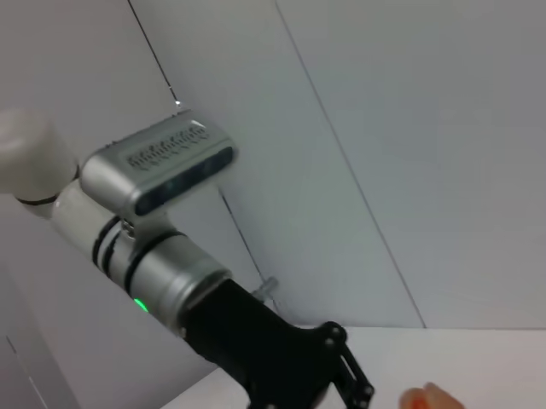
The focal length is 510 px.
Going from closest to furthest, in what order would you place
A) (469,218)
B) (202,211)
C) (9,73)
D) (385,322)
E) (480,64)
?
(480,64)
(469,218)
(385,322)
(9,73)
(202,211)

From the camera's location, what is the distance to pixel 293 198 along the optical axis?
36.27 inches

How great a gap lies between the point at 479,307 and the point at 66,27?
921 mm

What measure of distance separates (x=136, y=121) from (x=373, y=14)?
0.63m

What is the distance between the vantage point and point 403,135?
0.65 meters

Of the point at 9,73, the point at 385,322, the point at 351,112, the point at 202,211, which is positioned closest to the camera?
the point at 351,112

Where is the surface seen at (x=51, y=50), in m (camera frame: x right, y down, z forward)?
(-0.444, -0.304, 1.020)

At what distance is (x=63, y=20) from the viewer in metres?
1.05

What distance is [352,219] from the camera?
2.618 feet

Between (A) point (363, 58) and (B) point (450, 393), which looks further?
(A) point (363, 58)

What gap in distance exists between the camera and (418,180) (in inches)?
25.79

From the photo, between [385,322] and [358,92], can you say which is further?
[385,322]

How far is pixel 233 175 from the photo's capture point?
42.67 inches

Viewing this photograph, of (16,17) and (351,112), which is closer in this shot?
(351,112)

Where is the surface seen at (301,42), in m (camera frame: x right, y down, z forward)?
(0.033, -0.234, 0.742)

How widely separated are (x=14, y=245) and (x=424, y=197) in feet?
2.31

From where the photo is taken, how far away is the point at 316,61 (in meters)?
0.73

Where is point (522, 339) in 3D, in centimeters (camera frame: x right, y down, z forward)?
(27.6, 15.2, 59.1)

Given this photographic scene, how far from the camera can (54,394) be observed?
0.97 m

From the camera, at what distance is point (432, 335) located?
28.37 inches

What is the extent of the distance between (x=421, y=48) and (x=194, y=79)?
23.44 inches

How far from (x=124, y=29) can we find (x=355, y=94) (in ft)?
2.12

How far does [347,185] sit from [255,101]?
244 millimetres
